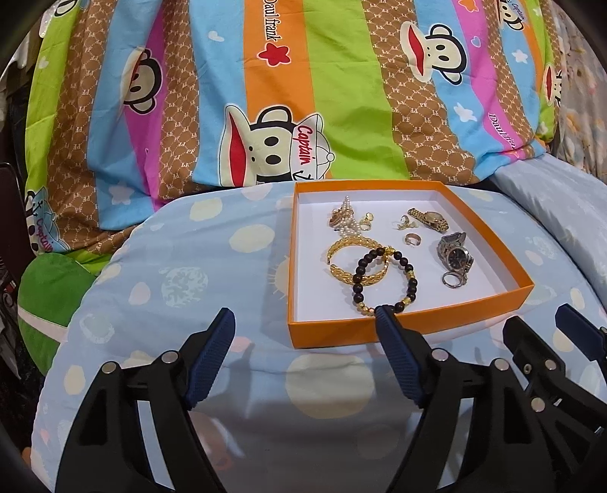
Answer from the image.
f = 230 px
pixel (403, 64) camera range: 36.1 centimeters
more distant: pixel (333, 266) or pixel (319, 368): Pixel (333, 266)
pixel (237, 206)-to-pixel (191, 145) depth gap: 10.7 centimeters
